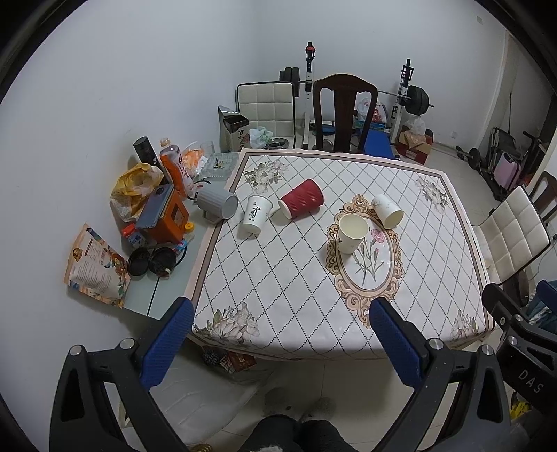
1. Plotting raw top-origin pixel (x, y) centers on a standard y-up chart, which point sits nearer the chart's top, the dark wooden chair at [343, 111] or the red ribbed cup at [302, 203]?
Options: the red ribbed cup | the dark wooden chair
the red ribbed cup
2. Suppose the dark wooden chair at [343, 111] gets carried past the grey ribbed mug at [217, 204] to its far side. Would it go left or right across the image?
Options: left | right
left
3. If the arm swaps the places of the grey ribbed mug at [217, 204] and the red ribbed cup at [302, 203], which way does the grey ribbed mug at [217, 204] travel in the image, right or left?
Options: right | left
right
